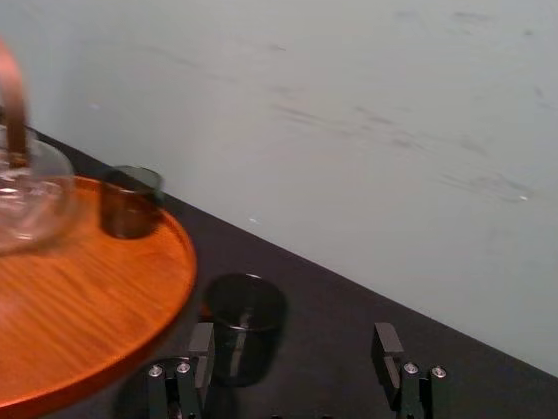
[request] Is pixel x=537, y=390 nearer the camera than pixel x=440, y=397, or is it the reverse?
[reply] Pixel x=440, y=397.
[request] Find the distance between pixel x=473, y=138 and the camera. (in m)
[reply] 0.396 m.
[request] I'm trying to tell which is farther from the camera, pixel x=219, y=158 or pixel x=10, y=385.
[reply] Pixel x=219, y=158.
[request] Need to know if pixel x=535, y=337 is further from the camera than pixel x=96, y=314.
[reply] Yes.
